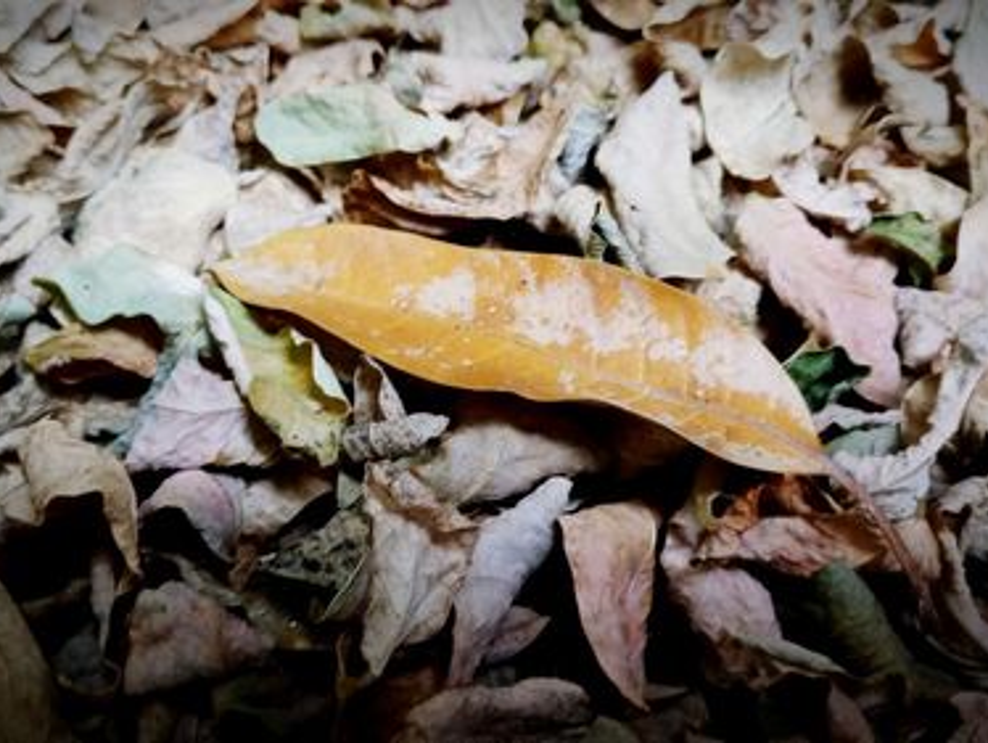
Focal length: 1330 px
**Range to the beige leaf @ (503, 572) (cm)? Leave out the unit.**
28.7

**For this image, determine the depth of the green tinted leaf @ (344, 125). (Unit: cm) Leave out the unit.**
34.9

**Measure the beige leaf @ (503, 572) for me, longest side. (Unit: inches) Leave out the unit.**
2.0

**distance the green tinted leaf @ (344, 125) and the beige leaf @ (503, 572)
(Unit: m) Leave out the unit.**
0.131

